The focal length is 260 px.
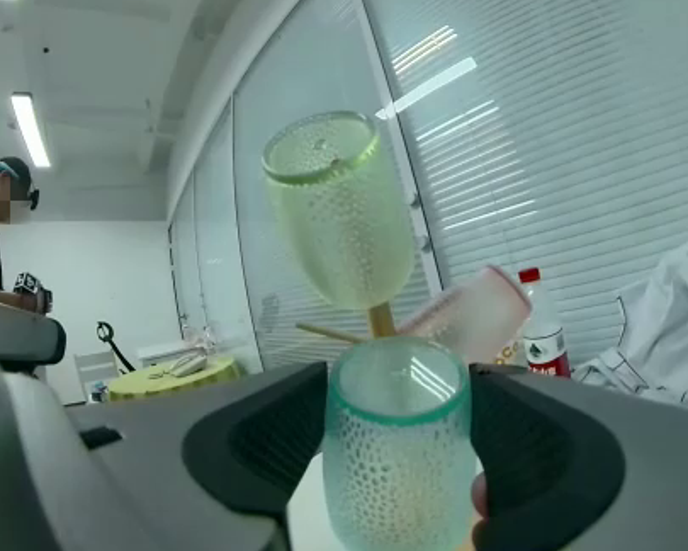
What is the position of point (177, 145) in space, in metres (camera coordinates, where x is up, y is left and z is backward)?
(1.579, 2.230, -2.887)

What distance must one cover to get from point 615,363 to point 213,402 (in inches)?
18.35

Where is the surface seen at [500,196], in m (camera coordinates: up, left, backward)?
(0.155, -0.311, -0.434)

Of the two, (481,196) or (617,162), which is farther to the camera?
(481,196)

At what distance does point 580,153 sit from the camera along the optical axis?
0.999 ft

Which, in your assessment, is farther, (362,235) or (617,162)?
(617,162)

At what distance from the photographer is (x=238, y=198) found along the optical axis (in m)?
1.362

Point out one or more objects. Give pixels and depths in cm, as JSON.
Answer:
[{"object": "pale yellow cup", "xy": [342, 210], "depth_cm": 10.4}, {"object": "green dimpled cup", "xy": [394, 473], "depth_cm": 8.1}, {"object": "pink cup", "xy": [469, 306], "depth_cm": 18.2}]

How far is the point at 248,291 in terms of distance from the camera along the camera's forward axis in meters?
1.363

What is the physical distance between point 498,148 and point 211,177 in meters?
1.911

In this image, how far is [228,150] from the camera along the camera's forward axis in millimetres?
1459

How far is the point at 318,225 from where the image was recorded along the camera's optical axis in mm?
111

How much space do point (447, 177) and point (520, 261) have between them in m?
0.243

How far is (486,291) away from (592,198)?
0.375 meters

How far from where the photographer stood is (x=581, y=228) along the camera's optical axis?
33.2 centimetres

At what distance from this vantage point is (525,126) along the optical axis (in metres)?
0.366

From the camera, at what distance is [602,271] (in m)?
0.315

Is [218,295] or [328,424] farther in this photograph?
[218,295]
